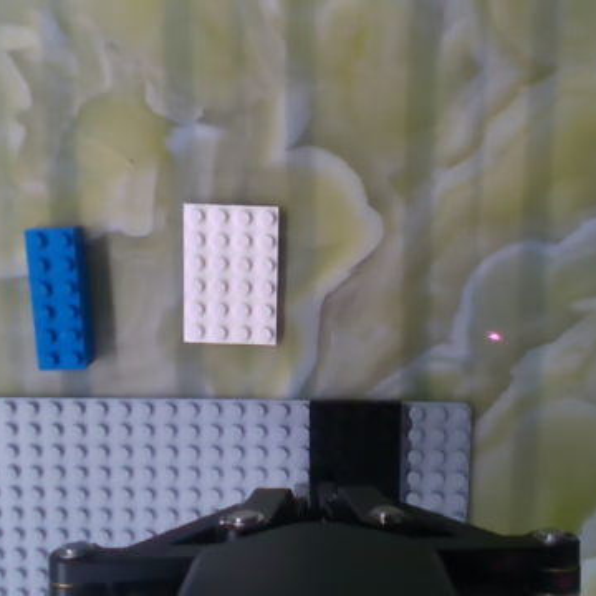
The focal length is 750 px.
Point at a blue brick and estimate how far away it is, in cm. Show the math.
Location: (65, 346)
Edge pixels: (53, 228), (67, 370)
Apparent size = √((67 − 53)² + (370 − 228)²) = 143 px
Actual size ≈ 4.8 cm
Depth = focal length × actual size ÷ apparent size = 750 × 4.8 ÷ 143 = 25.2 cm
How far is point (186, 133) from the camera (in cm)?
25.0
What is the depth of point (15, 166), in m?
0.25
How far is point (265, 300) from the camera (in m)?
0.26
